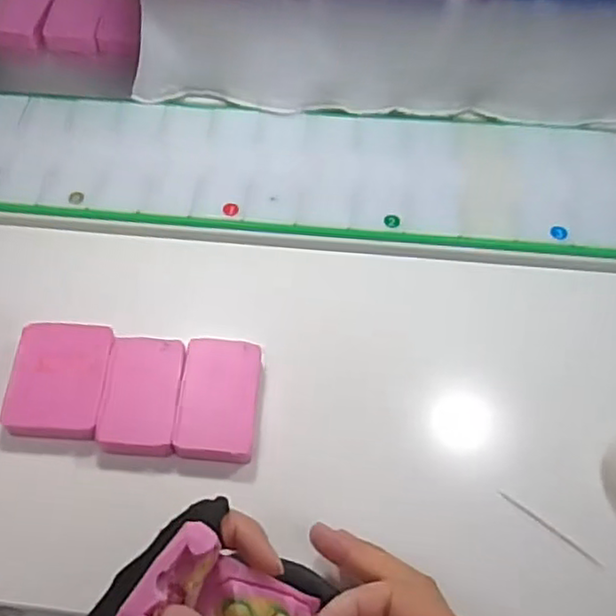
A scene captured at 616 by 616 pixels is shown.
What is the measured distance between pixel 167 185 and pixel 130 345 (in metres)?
0.140

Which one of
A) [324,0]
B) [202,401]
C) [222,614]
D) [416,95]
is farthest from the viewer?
[416,95]

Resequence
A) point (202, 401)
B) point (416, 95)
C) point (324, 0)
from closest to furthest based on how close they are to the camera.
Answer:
point (202, 401) → point (324, 0) → point (416, 95)

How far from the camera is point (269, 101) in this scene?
1.727ft

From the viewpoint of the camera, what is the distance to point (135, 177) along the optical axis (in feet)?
1.587

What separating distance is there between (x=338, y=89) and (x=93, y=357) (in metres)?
0.285

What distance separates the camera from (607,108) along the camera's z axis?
1.781ft

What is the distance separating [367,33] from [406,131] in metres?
0.080

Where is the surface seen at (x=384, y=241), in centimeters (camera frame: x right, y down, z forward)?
(5.2, -4.7, 47.7)

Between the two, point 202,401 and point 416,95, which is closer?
point 202,401

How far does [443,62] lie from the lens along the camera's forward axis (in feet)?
1.667

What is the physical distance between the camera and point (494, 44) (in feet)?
1.628

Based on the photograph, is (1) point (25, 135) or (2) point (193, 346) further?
(1) point (25, 135)

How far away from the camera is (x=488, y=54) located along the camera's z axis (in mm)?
502

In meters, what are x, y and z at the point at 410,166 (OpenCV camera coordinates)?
(0.074, -0.106, 0.506)

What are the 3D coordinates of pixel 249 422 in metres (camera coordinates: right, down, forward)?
(-0.035, 0.067, 0.381)

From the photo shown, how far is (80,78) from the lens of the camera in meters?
0.584

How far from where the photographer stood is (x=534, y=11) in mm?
477

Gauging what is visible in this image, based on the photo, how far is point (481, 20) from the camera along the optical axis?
19.00 inches

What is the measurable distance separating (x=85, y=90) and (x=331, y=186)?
0.873 feet

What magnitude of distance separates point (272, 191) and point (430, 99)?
5.97 inches

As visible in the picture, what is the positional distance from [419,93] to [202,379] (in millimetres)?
292
